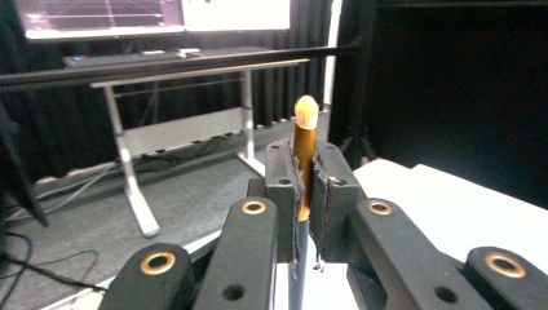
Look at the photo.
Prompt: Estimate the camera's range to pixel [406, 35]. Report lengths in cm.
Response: 125.0 centimetres

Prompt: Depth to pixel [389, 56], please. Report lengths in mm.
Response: 1341 millimetres

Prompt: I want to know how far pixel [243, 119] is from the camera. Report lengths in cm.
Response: 178.1 centimetres

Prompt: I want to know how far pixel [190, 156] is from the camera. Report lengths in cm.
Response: 204.6 centimetres

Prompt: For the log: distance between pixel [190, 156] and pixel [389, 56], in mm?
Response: 1445 millimetres

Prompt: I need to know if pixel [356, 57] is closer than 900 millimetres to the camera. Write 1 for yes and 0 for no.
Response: 0

